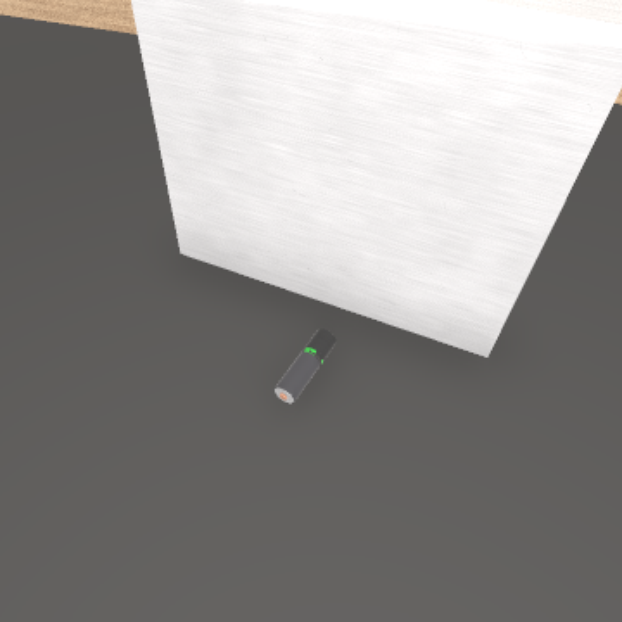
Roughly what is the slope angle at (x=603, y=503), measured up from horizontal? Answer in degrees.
0
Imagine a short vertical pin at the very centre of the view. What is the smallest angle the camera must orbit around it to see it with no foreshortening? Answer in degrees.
52
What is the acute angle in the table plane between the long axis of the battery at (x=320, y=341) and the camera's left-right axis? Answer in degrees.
59
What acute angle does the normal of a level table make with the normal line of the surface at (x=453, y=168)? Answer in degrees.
90
